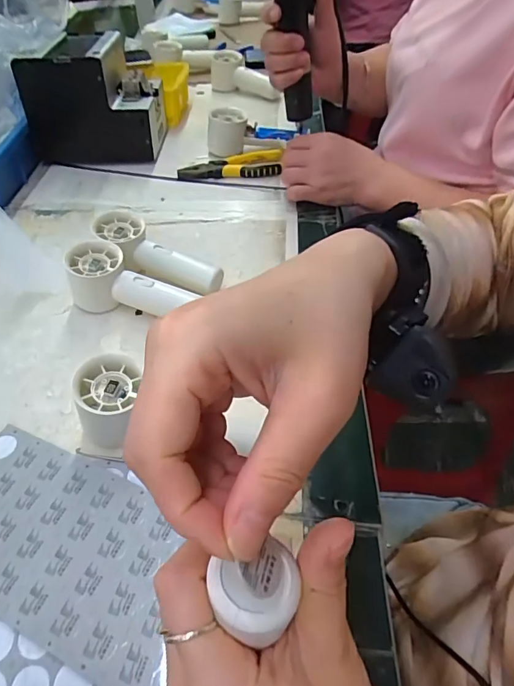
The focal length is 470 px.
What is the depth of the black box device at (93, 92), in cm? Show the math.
Opposite edges: (19, 98), (163, 98)
Physical size across the view: about 21.5 cm
Size in pixels = 163 - 19 = 144 px
Depth = focal length * physical size / size in pixels = 470 * 21.5 / 144 = 70.2 cm
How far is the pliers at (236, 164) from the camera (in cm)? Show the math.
Opposite edges: (177, 173), (281, 161)
Physical size across the view: about 14.9 cm
Size in pixels = sqrt((281 - 177)^2 + (173 - 161)^2) = 105 px
Depth = focal length * physical size / size in pixels = 470 * 14.9 / 105 = 66.7 cm
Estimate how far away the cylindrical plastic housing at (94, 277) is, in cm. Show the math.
Opposite edges: (94, 239), (94, 314)
Physical size across the view: about 7.6 cm
Size in pixels = 314 - 239 = 75 px
Depth = focal length * physical size / size in pixels = 470 * 7.6 / 75 = 47.6 cm
